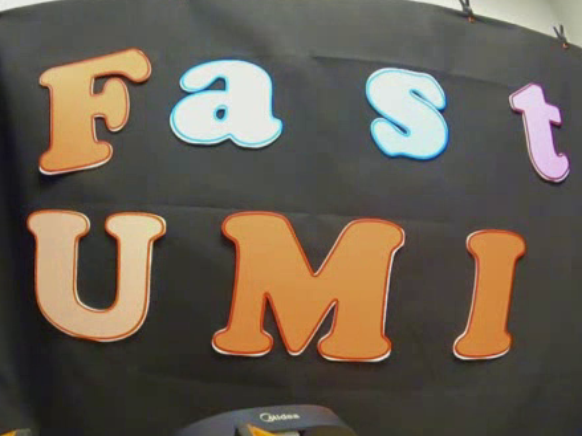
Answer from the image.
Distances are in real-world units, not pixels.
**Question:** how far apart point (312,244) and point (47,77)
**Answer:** That's roughly 76.3 cm.

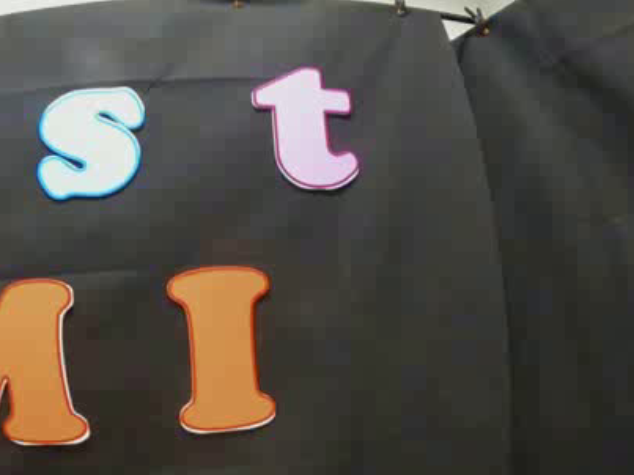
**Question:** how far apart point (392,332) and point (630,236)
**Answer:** That's roughly 49.1 cm.

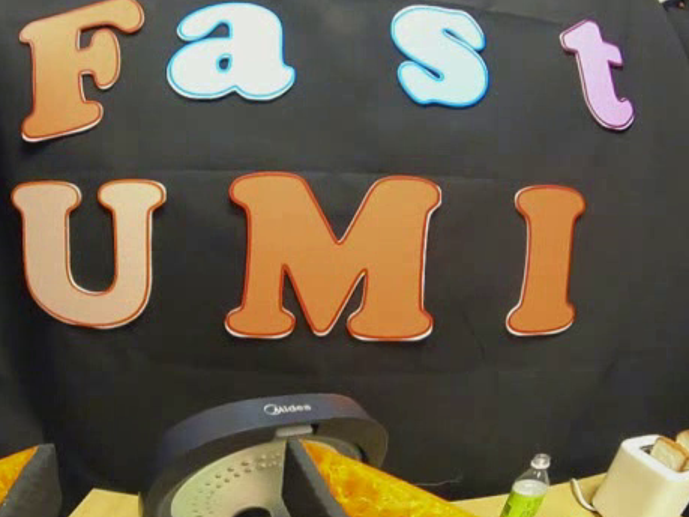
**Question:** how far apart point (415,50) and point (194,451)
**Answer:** That's roughly 84.9 cm.

